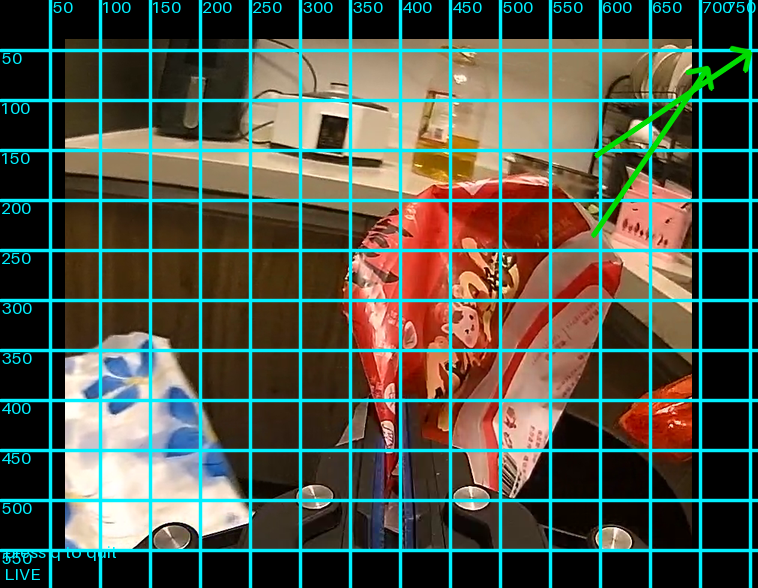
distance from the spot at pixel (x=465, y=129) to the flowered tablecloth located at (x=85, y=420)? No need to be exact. From the spot at pixel (x=465, y=129) to the flowered tablecloth located at (x=85, y=420) it is 0.99 m.
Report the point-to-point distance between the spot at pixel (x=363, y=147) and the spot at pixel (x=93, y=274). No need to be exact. The straight-line distance between the spot at pixel (x=363, y=147) and the spot at pixel (x=93, y=274) is 0.63 m.
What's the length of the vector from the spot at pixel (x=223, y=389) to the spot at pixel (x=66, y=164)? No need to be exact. As the crow flies, the spot at pixel (x=223, y=389) to the spot at pixel (x=66, y=164) is 0.54 m.
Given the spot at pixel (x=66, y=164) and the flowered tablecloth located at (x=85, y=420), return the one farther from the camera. Given the spot at pixel (x=66, y=164) and the flowered tablecloth located at (x=85, y=420), the farther one from the lens is the spot at pixel (x=66, y=164).
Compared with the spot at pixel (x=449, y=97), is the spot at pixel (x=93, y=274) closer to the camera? Yes
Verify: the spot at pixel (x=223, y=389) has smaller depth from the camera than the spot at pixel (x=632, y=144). Yes
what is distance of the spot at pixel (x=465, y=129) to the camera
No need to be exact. The camera sees the spot at pixel (x=465, y=129) at a depth of 1.05 m.
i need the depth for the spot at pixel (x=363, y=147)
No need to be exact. From the look of it, the spot at pixel (x=363, y=147) is 0.97 m from the camera.
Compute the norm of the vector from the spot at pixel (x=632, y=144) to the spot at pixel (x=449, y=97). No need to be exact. The spot at pixel (x=632, y=144) and the spot at pixel (x=449, y=97) are 0.53 m apart.
